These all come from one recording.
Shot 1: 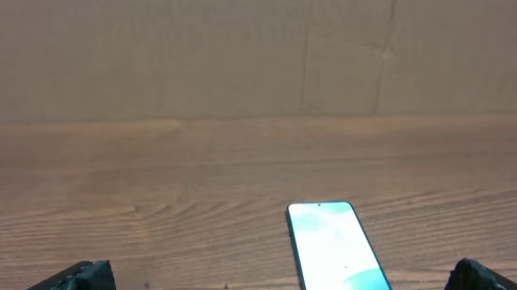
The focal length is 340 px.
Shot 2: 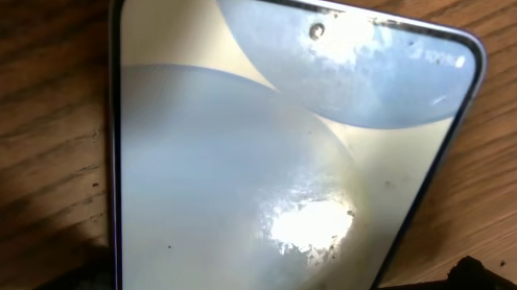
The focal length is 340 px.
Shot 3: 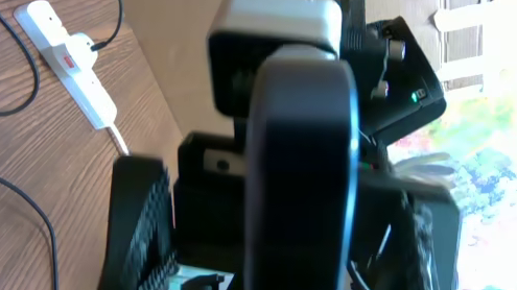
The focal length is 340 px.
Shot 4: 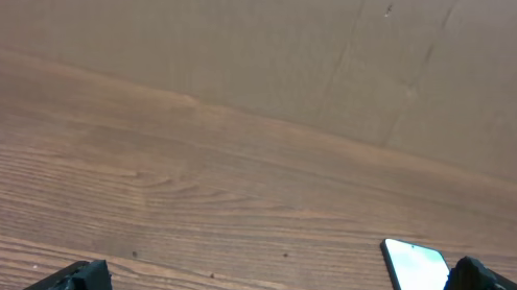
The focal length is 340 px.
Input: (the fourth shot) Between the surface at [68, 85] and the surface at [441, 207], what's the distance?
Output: Roughly 0.594 m
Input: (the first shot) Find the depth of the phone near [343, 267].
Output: Roughly 0.303 m
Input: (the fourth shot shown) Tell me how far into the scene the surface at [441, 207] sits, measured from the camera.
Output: Roughly 0.509 m
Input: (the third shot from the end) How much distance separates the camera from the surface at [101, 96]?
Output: Roughly 0.073 m
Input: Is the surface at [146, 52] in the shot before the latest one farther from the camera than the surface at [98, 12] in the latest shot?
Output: Yes
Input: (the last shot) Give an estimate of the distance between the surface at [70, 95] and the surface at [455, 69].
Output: Roughly 0.625 m
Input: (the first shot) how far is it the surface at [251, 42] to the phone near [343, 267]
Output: Roughly 0.402 m
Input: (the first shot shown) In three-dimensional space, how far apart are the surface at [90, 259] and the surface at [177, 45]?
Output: Roughly 0.367 m
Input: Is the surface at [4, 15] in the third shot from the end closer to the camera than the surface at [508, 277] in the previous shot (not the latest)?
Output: Yes
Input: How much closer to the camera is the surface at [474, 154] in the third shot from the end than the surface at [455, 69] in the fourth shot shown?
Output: 0.455 m
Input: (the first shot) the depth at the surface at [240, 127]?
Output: Roughly 0.587 m
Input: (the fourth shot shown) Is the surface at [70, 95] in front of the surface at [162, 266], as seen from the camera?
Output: No
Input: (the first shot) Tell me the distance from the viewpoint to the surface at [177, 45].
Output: Roughly 0.564 m
